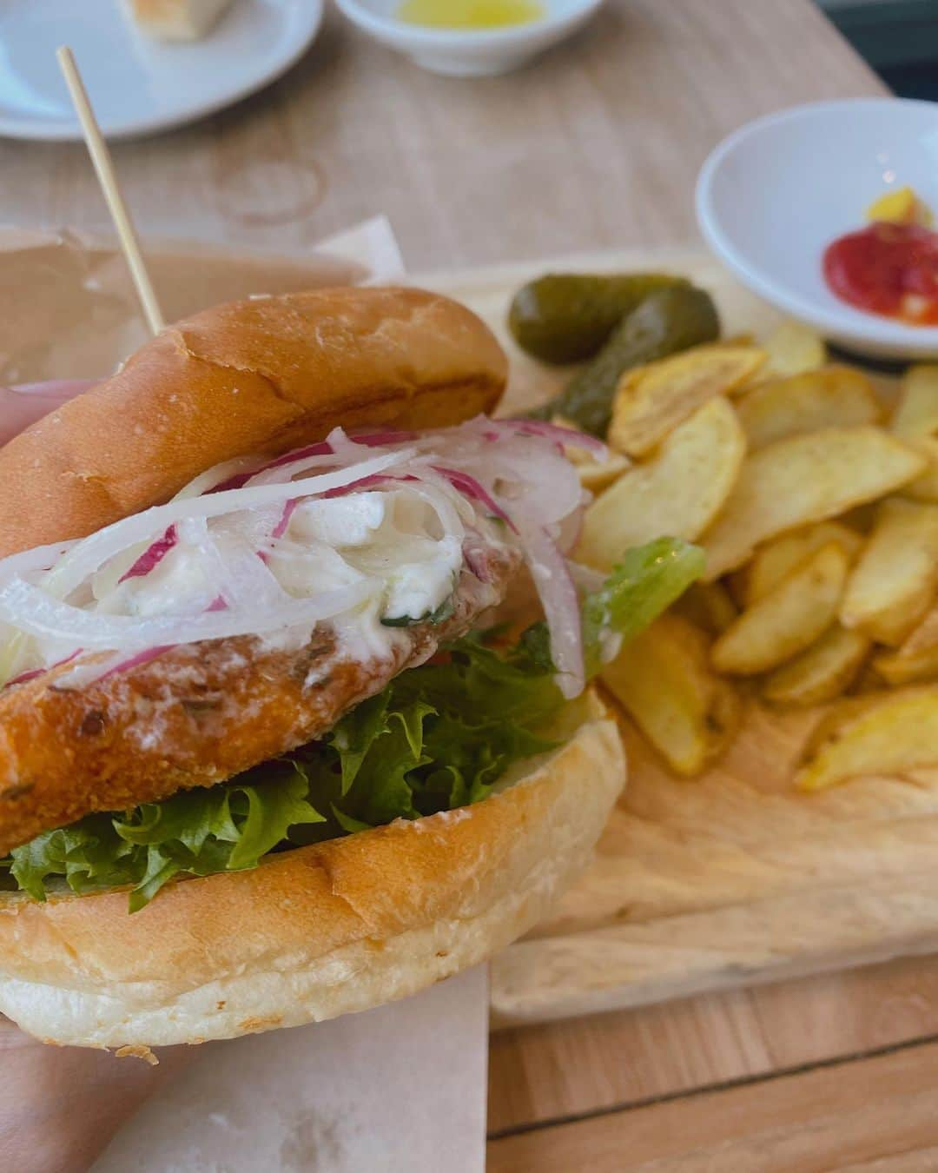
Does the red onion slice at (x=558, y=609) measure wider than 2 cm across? no
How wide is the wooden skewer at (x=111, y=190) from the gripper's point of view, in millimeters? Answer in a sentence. The span of the wooden skewer at (x=111, y=190) from edge to edge is 3 mm.
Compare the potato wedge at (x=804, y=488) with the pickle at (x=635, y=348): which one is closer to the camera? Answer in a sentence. Of the two, the potato wedge at (x=804, y=488) and the pickle at (x=635, y=348), the one nearest the camera is the potato wedge.
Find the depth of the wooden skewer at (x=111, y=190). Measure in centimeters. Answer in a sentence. Relative to the camera, the wooden skewer at (x=111, y=190) sits at a depth of 31.1 cm.
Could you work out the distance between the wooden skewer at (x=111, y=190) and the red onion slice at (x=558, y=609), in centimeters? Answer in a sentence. The 3D distance between the wooden skewer at (x=111, y=190) and the red onion slice at (x=558, y=609) comes to 12.3 cm.
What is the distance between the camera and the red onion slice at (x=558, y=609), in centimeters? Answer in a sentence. From the lens, the red onion slice at (x=558, y=609) is about 30.1 cm away.
